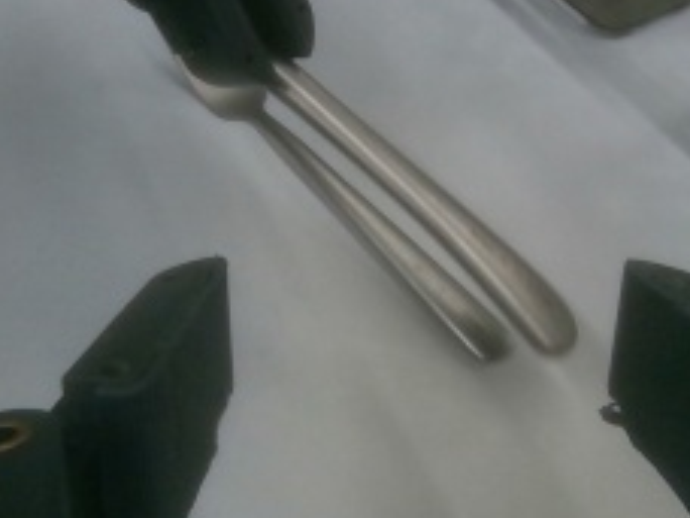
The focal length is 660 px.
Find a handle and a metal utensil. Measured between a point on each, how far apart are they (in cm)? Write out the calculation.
Handle: at (316, 101), depth: about 17.0 cm
Metal utensil: at (437, 280), depth: about 20.6 cm
Difference across the image: about 5.9 cm
Depth difference = 20.6 - 17.0 = 3.6 cm
Distance = sqrt(difference across the image^2 + depth difference^2) = sqrt(5.9^2 + 3.6^2) = 6.9 cm
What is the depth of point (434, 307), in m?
0.20
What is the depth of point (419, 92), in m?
0.25
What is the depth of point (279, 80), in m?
0.17
